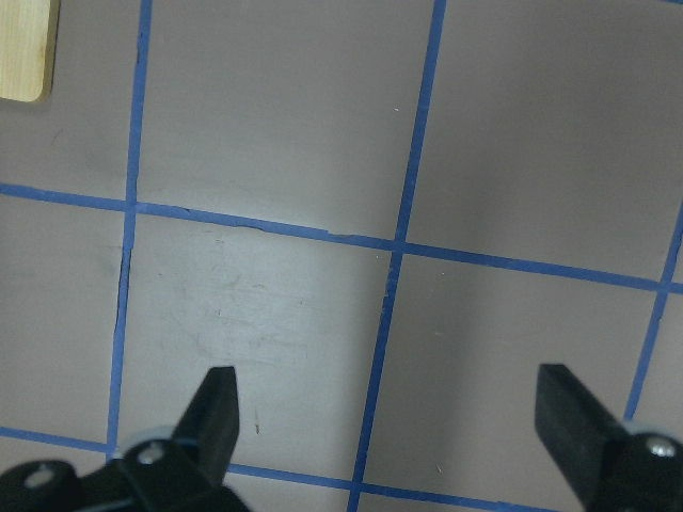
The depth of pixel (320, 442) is 476 mm.
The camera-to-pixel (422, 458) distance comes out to 477 mm.
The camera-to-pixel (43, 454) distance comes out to 483 mm.
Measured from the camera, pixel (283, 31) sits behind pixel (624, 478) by 324 mm.
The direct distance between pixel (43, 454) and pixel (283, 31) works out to 457 mm.
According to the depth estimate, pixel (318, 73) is 418 mm from the camera.
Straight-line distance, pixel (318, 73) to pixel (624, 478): 388 mm.
